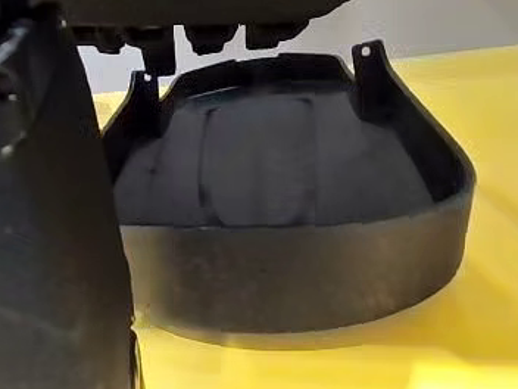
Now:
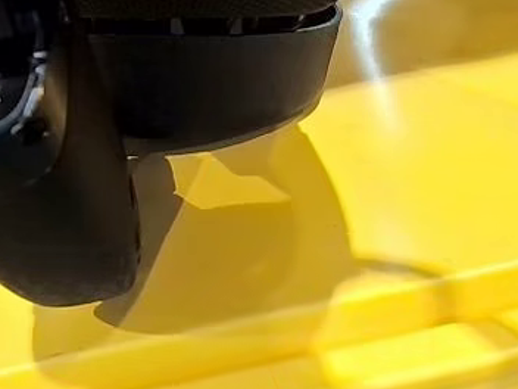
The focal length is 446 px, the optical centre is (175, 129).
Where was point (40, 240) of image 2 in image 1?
on the gripper
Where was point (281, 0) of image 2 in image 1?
on the gripper
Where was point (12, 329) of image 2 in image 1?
out of view
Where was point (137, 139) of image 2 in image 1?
moved
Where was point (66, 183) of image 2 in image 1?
on the gripper
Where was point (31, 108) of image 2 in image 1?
moved
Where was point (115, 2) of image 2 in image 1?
on the gripper
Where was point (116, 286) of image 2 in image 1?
on the gripper
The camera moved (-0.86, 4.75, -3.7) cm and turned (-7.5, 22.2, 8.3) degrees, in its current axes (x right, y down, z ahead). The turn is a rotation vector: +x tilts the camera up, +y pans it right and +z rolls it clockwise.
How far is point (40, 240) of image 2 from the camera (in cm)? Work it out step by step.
Same point in image 1: it moves with the camera, so can't triangulate
Depth by eye ≈ 6.5 cm
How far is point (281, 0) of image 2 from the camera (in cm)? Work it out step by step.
Same point in image 1: it moves with the camera, so can't triangulate
Depth by eye ≈ 6.8 cm
